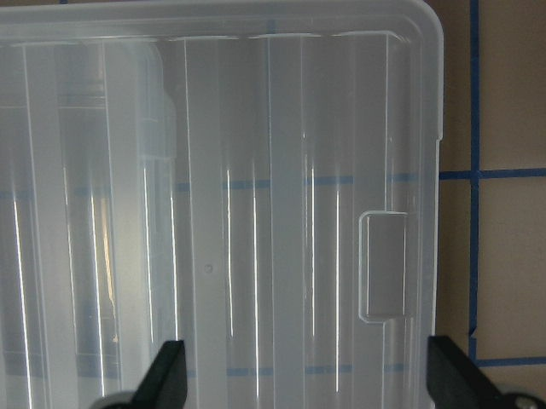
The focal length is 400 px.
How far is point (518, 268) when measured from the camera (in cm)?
48.7

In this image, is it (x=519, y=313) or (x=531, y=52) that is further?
(x=519, y=313)

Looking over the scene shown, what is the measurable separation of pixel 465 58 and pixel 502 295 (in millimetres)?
291

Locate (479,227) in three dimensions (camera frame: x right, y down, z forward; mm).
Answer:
(248, 27, 482)

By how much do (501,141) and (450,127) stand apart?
0.063m

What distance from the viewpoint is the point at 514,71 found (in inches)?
18.23

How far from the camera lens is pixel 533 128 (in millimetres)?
470

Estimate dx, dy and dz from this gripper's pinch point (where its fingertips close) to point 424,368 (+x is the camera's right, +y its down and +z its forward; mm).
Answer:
(163, 134, 303)

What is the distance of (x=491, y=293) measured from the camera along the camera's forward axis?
1.608ft

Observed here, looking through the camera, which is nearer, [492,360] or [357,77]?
[357,77]

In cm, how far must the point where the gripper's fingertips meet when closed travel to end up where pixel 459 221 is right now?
38.7

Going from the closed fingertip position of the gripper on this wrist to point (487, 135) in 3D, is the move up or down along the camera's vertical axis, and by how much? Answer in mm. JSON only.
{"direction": "up", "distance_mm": 140}

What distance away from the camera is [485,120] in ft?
1.540

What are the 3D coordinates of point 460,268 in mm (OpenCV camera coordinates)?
(228, 79, 487)

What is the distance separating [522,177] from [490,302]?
0.157m

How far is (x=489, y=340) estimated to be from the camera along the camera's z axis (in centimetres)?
49.6

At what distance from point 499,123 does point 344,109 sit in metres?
0.185

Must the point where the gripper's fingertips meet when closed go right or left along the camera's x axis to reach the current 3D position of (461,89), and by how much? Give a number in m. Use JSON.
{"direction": "right", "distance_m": 0.207}

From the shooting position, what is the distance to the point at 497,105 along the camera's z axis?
1.533 ft

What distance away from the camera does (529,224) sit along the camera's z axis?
0.481m

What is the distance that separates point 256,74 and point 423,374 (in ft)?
1.324

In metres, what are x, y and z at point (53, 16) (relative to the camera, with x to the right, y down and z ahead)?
(-0.196, -0.167, 0.350)

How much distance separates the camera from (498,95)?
466 millimetres

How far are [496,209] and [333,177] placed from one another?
20.1cm
